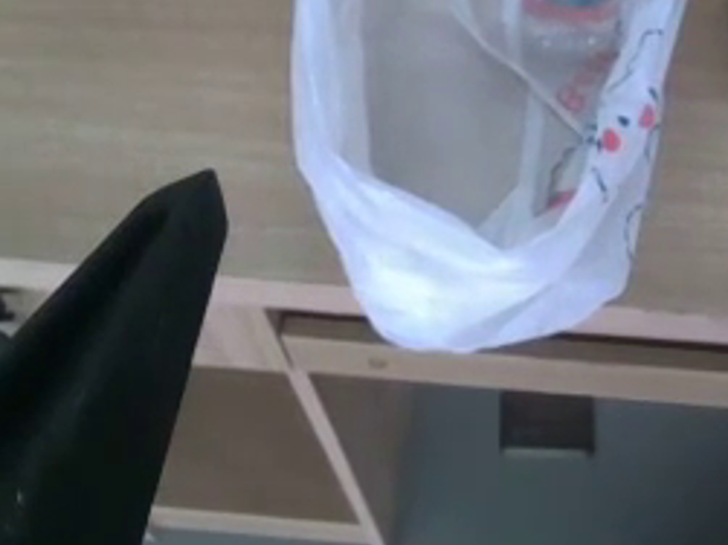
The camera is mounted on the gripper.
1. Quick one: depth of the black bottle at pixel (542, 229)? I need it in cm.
can't see any black bottle
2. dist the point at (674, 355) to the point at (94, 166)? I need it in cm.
32.5 cm
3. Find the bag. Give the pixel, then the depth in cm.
(474, 76), 52.5 cm
